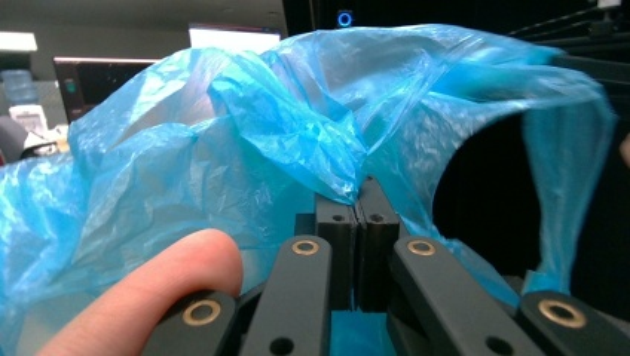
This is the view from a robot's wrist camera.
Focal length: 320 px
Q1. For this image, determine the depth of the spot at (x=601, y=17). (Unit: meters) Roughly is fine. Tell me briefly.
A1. 0.9 meters, roughly.

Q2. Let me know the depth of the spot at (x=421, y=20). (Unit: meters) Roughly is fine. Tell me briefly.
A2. Approximately 1.2 meters.

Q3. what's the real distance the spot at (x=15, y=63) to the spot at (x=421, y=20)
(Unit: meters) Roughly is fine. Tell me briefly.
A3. Roughly 5.0 meters.

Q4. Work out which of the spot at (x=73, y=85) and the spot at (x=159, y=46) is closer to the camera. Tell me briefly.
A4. The spot at (x=73, y=85), by the look of it.

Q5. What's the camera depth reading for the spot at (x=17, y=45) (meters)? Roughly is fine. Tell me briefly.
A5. 3.9 meters from the camera.

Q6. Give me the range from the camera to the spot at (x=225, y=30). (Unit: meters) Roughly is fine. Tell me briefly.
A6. About 5.4 meters.

